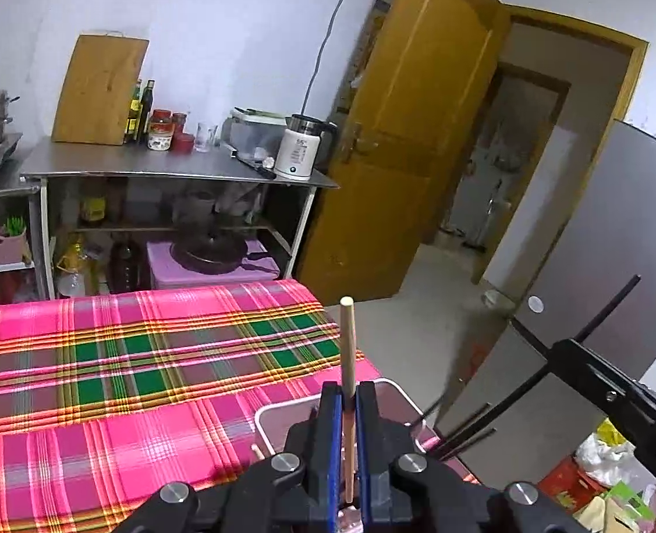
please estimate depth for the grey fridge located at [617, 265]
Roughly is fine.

Approximately 79cm.

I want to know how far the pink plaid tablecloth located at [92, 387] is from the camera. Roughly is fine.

It's roughly 35cm from the lens.

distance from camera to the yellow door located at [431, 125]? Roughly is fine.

It's about 167cm away.

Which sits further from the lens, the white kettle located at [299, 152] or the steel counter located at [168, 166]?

The white kettle sits farther back.

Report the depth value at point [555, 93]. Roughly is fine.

It's 250cm away.

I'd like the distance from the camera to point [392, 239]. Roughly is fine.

The camera is 201cm from point [392, 239].

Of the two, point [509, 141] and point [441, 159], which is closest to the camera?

Pretty sure it's point [441, 159].

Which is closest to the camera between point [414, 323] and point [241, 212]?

That's point [241, 212].

